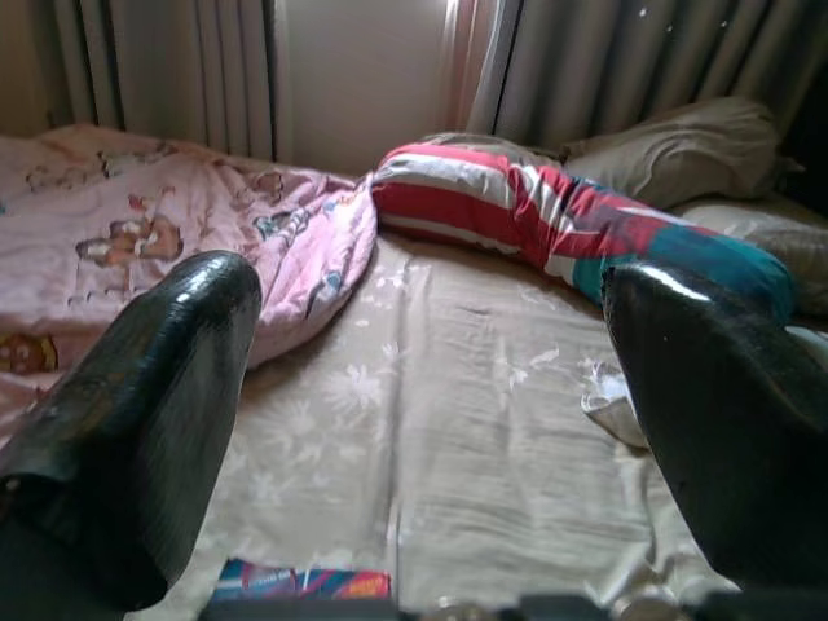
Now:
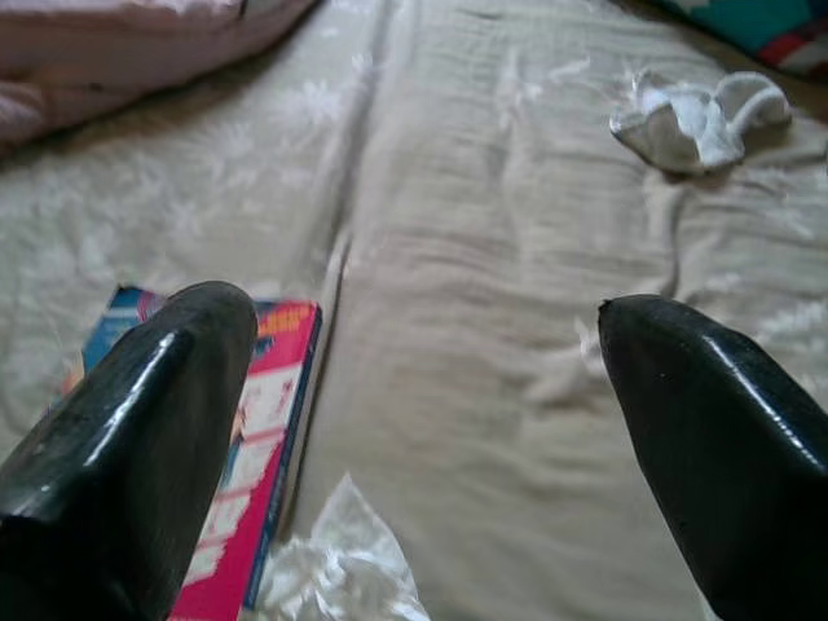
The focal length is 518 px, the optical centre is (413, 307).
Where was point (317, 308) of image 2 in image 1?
[388, 578]
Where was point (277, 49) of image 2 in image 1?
[323, 337]
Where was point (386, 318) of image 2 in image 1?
[438, 584]
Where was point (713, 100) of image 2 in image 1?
hidden
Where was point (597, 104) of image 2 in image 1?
[569, 387]
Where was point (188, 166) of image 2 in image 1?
[264, 441]
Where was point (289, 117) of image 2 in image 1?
[339, 397]
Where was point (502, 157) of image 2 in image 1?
[506, 432]
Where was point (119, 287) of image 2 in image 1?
[227, 561]
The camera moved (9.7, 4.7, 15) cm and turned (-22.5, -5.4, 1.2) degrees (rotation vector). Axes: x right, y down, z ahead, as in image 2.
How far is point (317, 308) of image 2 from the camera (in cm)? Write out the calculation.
Same point in image 1: (388, 578)
Lens distortion: small
With the camera's turn undone = (388, 578) rotated by (22.5, 5.4, -1.2) degrees = (441, 353)
Parallax in x = 441 - 317 = 124 px
Pixels from centre = 441 - 413 = 28 px
Depth = (focal length · move right - pixels from centre · move ahead) / parallax = (518 · 9.7 - 28 · 15) / 124 = (5024.6 - 420) / 124 = 4604.6 / 124 = 37.1 cm
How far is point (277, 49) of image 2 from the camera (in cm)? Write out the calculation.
Same point in image 1: (323, 337)
Lens distortion: small
With the camera's turn undone = (323, 337) rotated by (22.5, 5.4, -1.2) degrees = (368, 129)
Parallax in x = 368 - 277 = 91 px
Pixels from centre = 368 - 413 = -45 px
Depth = (focal length · move right - pixels from centre · move ahead) / parallax = (518 · 9.7 - (-45) · 15) / 91 = (5024.6 - (-675)) / 91 = 5699.6 / 91 = 62.6 cm
